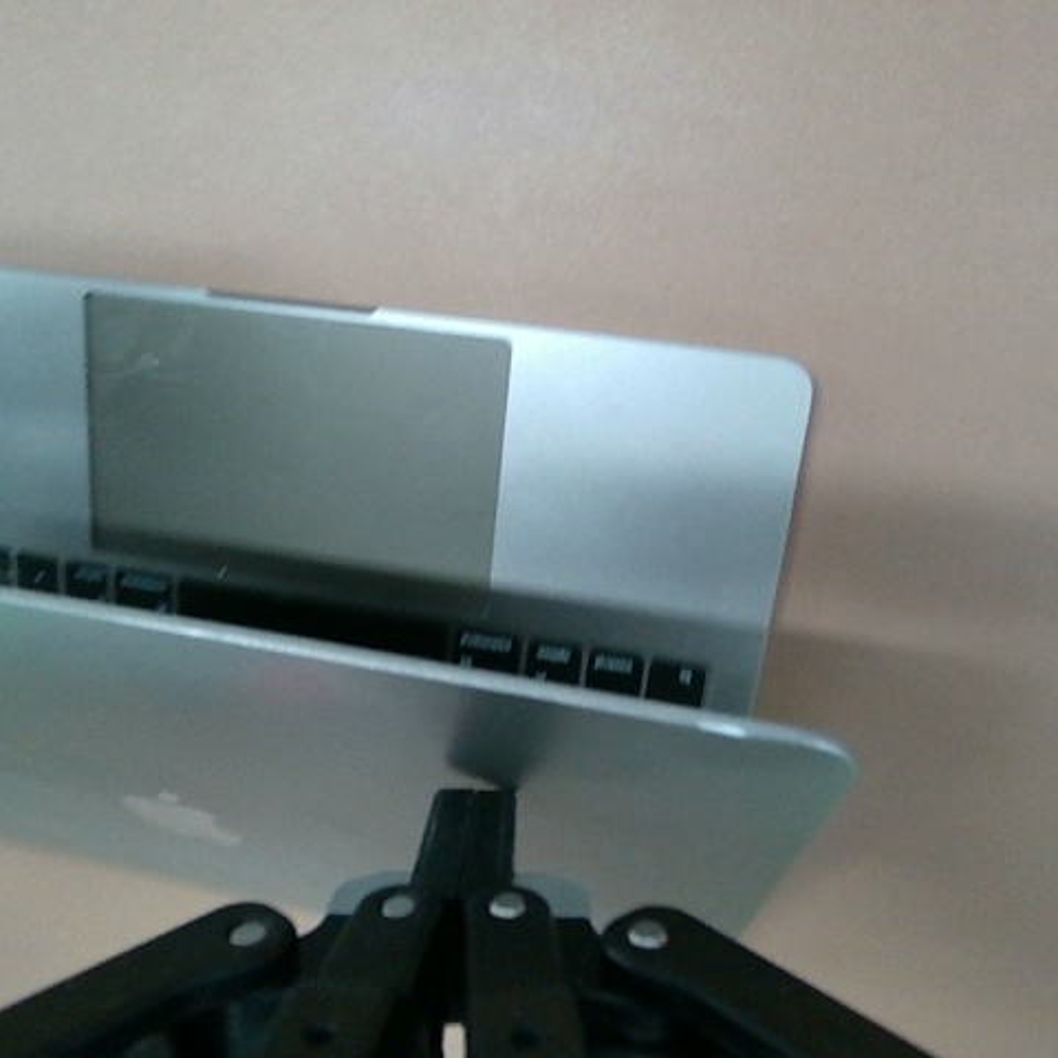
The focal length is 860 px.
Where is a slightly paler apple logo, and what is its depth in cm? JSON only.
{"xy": [164, 810], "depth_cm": 22.0}
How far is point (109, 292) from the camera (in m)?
0.263
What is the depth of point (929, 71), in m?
0.216
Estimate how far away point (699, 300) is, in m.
0.239
